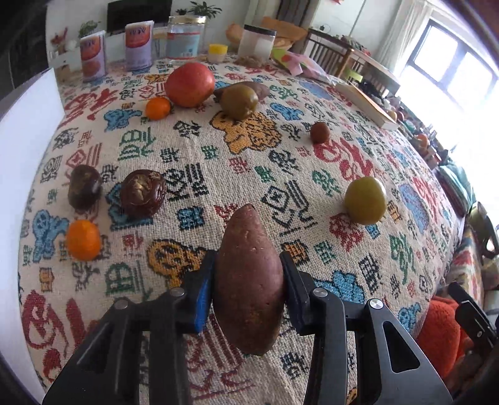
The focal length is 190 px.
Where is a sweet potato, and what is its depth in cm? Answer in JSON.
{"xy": [248, 280], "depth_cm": 8.7}
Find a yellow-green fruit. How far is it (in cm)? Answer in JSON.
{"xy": [366, 201], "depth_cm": 16.7}
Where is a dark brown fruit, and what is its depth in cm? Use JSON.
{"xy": [142, 192], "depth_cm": 13.2}
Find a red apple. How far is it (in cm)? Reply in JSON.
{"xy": [189, 84], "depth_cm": 19.8}
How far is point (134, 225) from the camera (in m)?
0.14
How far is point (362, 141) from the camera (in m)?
0.31
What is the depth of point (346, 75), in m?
1.48
